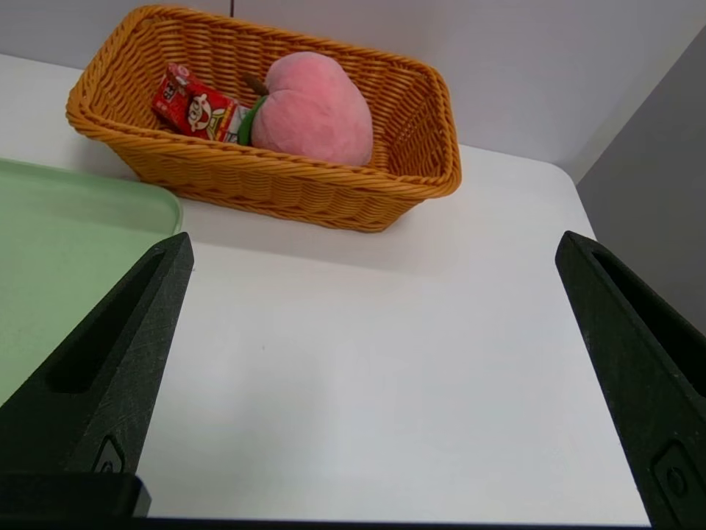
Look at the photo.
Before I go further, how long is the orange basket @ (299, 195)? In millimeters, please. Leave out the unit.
294

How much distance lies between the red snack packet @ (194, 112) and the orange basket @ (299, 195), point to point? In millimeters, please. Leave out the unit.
121

